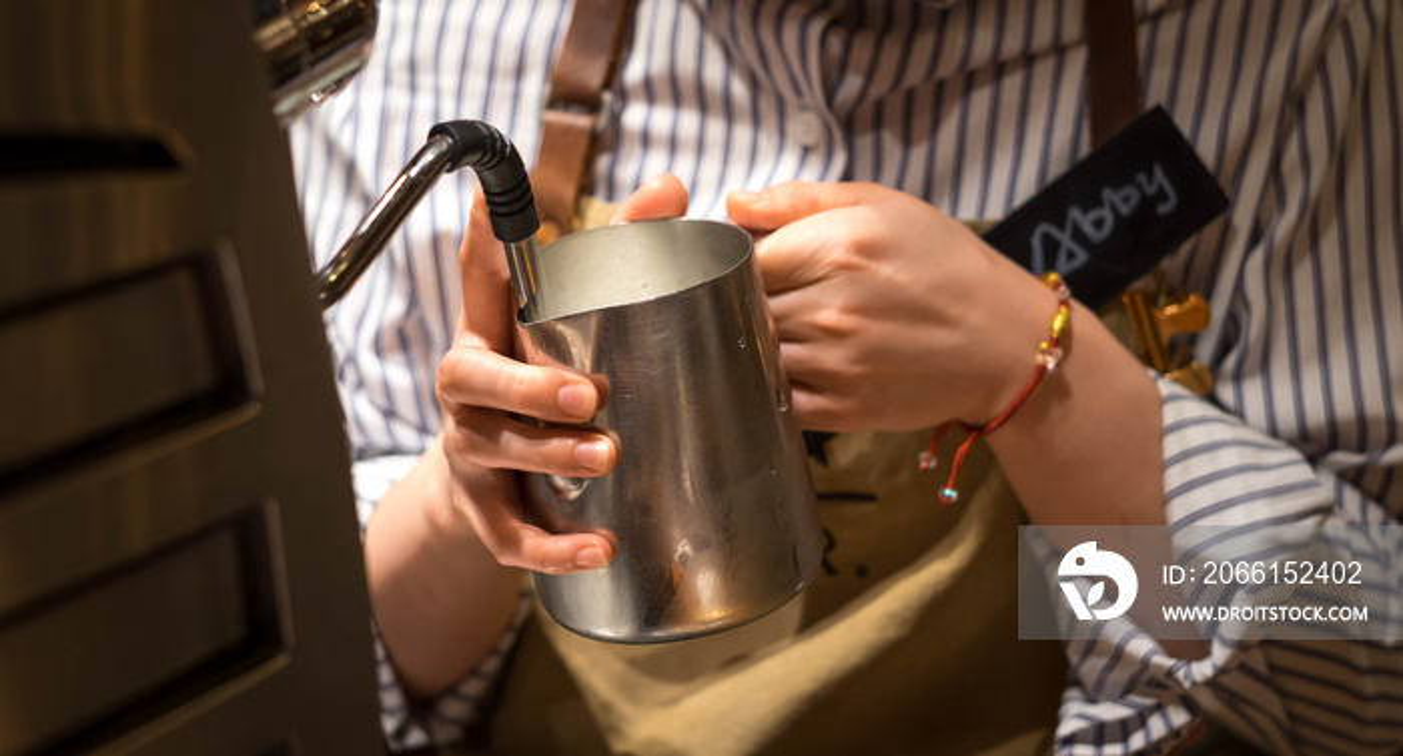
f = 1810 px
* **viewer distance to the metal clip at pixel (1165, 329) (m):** 0.788
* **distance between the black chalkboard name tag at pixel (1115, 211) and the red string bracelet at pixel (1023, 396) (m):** 0.121
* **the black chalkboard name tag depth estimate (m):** 0.780
